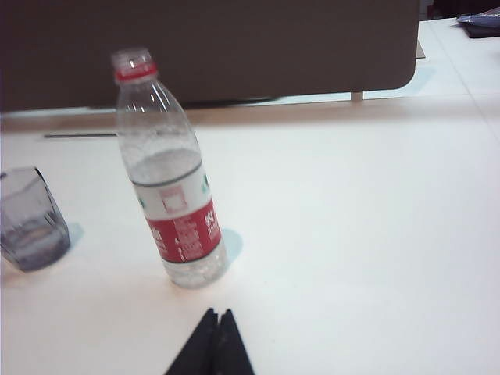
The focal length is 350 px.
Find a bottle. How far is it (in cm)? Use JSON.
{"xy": [157, 138], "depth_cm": 27.8}
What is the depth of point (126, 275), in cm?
38.8
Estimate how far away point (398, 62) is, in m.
0.648
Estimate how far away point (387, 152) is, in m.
0.529
